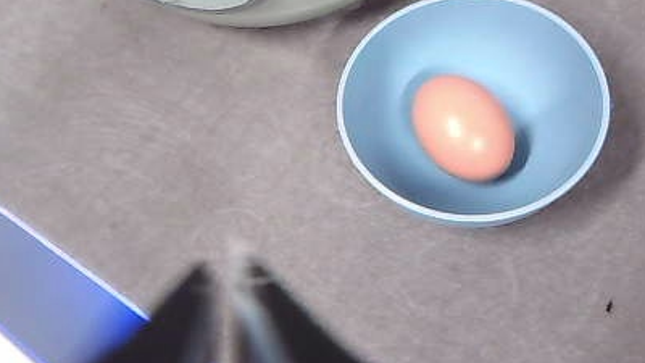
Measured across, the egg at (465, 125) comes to 5.9 cm.
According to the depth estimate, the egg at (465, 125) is 35.6 cm from the camera.
